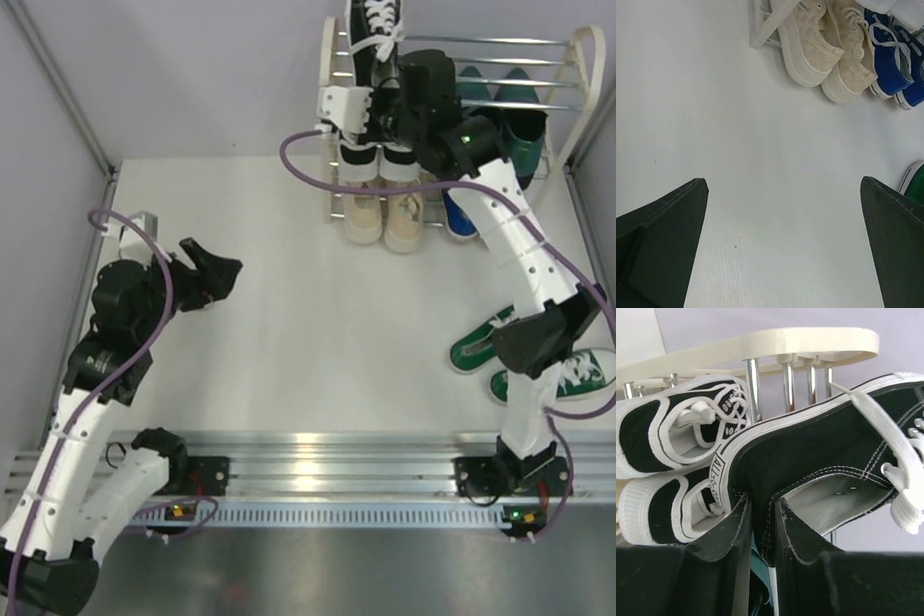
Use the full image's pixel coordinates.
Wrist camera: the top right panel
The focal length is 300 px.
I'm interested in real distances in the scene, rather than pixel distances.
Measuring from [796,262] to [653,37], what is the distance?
1.291ft

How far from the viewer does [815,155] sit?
526 mm

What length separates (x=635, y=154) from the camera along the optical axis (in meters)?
0.371

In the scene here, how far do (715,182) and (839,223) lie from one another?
0.766 feet

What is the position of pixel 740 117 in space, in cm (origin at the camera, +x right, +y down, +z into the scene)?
(-4.6, -5.7, 46.6)

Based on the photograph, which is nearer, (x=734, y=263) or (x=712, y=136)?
(x=734, y=263)

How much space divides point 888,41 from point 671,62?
0.447 meters

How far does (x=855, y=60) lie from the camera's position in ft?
1.663

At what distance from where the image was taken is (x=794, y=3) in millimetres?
427

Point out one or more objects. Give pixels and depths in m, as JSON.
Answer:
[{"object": "desk", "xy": [724, 117], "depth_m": 0.451}]

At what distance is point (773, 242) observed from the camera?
0.435 m

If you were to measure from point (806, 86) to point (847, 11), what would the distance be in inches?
6.80

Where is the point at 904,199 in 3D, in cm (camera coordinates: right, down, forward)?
(5.1, 1.7, 10.9)

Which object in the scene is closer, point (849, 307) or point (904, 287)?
point (904, 287)

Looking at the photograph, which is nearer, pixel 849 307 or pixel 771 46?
pixel 849 307

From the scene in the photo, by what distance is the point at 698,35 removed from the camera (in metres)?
0.468

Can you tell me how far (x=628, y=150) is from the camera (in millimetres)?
368

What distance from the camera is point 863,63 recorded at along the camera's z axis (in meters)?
0.552
